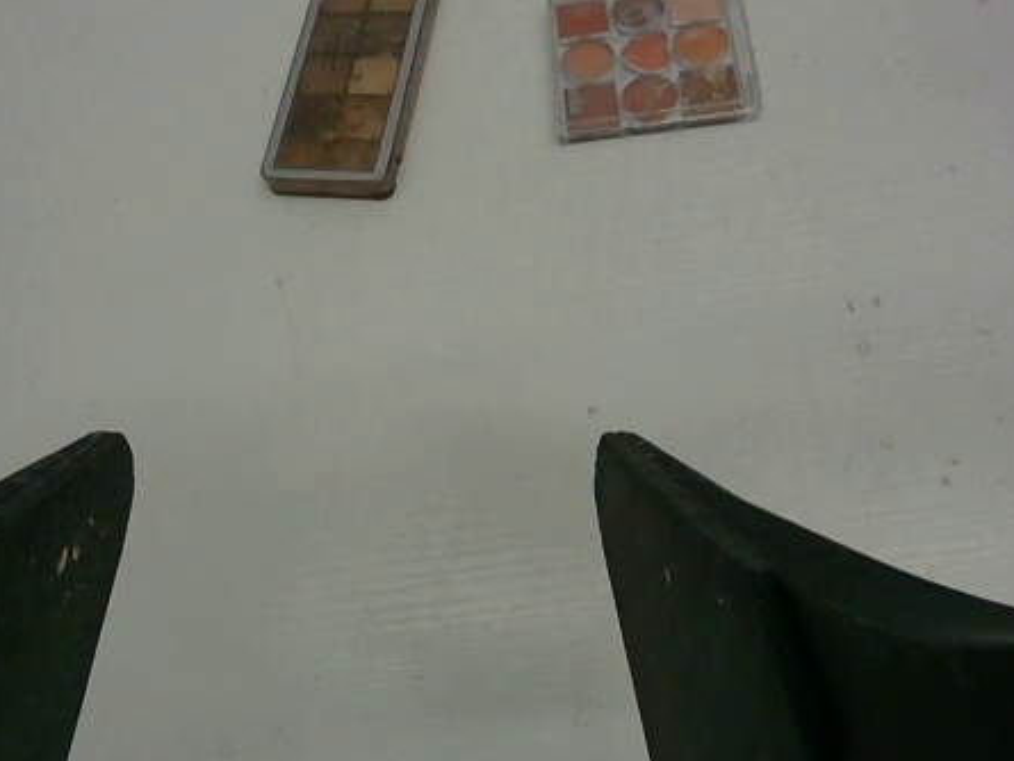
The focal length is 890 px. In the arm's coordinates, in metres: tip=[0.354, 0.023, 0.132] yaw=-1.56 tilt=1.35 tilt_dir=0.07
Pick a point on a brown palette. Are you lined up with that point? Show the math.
Brown palette: at (338, 133)
Going straight down, the gripper lands at: (482, 604)
Offset right in the picture ≈ -0.046 m
Offset up in the picture ≈ 0.176 m
Picture right, in the arm's axes = (cos(yaw), sin(yaw)) = (cos(-1.56), sin(-1.56)) = (0.011, -1.000)
Picture up, in the arm's axes = (-sin(yaw), cos(yaw)) = (1.000, 0.011)
Move = offset right · picture right + offset up · picture up = -0.046 · (0.011, -1.000) + 0.176 · (1.000, 0.011) = (0.175, 0.048) m
New position = tip + move = (0.354, 0.023) + (0.175, 0.048) = (0.529, 0.071) m
Length of the move = √(0.175² + 0.048²) = 0.181 m
Lined up (within 0.02 m)? 0.181 ≥ 0.02, so no
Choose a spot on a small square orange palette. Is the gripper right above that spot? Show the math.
Small square orange palette: at (652, 48)
Going straight down, the gripper lands at: (482, 604)
Offset right in the picture ≈ 0.073 m
Offset up in the picture ≈ 0.194 m
Picture right, in the arm's axes = (cos(yaw), sin(yaw)) = (cos(-1.56), sin(-1.56)) = (0.011, -1.000)
Picture up, in the arm's axes = (-sin(yaw), cos(yaw)) = (1.000, 0.011)
Move = offset right · picture right + offset up · picture up = 0.073 · (0.011, -1.000) + 0.194 · (1.000, 0.011) = (0.195, -0.071) m
New position = tip + move = (0.354, 0.023) + (0.195, -0.071) = (0.549, -0.048) m
Length of the move = √(0.195² + (-0.071)²) = 0.208 m
Lined up (within 0.02 m)? 0.208 ≥ 0.02, so no
